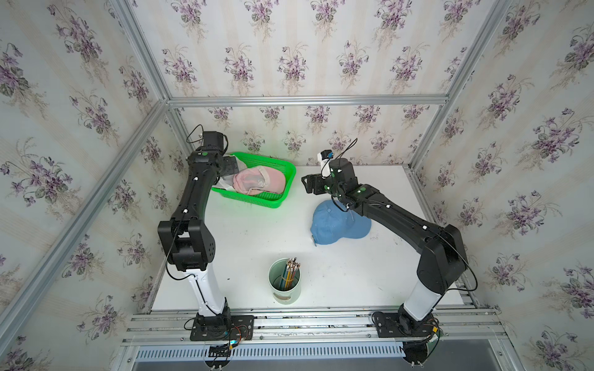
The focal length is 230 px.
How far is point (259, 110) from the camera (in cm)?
103.3
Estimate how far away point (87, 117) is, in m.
0.62
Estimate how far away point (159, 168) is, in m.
0.94
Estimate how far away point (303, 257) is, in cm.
91.7
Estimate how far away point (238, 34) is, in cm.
80.6
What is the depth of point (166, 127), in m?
0.99
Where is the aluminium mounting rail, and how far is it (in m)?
(310, 326), 0.758 m
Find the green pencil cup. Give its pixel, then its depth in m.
(290, 296), 0.787 m
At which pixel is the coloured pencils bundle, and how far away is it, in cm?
(292, 265), 69.9 cm
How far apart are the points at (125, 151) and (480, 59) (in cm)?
128.0
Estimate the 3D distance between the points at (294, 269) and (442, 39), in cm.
96.7
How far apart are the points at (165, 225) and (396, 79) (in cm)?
98.0
